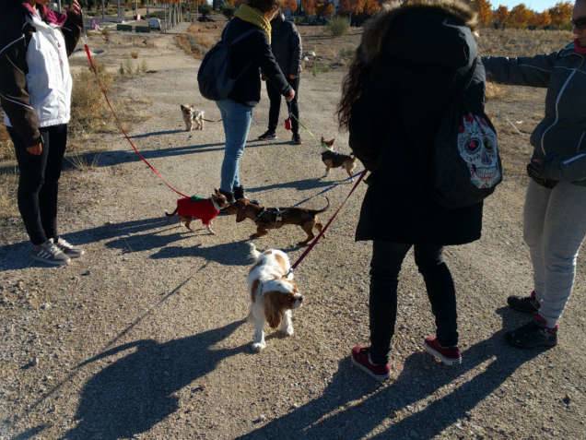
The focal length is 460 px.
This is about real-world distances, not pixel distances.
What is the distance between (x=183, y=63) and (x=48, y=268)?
20001 millimetres

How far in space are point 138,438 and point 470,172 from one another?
2.26 m

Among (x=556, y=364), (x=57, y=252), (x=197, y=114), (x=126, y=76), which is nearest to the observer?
(x=556, y=364)

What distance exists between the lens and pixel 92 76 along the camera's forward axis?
12308 mm

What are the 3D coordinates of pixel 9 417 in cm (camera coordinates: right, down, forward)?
(-162, 113, 263)

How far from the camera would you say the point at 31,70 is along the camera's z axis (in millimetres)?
3536

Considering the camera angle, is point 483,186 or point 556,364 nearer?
point 483,186

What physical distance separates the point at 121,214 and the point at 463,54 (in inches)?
170

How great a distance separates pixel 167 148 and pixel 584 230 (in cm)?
659

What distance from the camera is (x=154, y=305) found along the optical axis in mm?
3750

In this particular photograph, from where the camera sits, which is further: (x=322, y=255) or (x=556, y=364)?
(x=322, y=255)

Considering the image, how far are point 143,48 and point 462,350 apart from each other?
100 ft

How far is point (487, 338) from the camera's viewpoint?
3496 mm

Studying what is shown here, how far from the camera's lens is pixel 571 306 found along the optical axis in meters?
3.91

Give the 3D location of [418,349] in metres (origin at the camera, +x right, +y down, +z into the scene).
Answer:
(0.90, 0.93, 3.34)

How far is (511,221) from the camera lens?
5.62 m

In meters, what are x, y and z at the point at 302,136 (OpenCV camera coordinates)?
(0.19, -1.62, 9.07)

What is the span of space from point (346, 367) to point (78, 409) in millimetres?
1690

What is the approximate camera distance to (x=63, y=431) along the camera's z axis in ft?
8.40

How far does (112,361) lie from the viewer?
3118mm

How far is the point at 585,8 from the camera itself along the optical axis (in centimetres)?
272

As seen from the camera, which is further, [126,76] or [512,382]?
[126,76]

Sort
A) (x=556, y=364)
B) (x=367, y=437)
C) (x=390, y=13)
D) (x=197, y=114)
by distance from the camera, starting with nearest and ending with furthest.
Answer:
(x=390, y=13)
(x=367, y=437)
(x=556, y=364)
(x=197, y=114)
